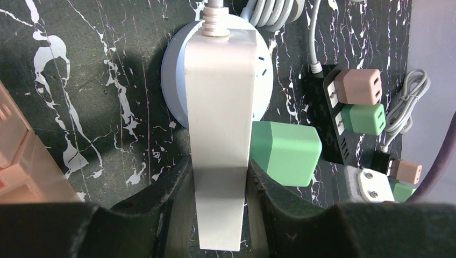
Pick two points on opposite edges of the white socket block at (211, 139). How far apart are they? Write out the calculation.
Physical size ≈ 2.9 cm
Edge pixels: (190, 139), (249, 140)
Size in pixels = √((249 - 190)² + (140 - 139)²) = 59 px
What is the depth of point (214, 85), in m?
0.098
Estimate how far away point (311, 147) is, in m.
0.146
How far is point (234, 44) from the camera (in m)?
0.096
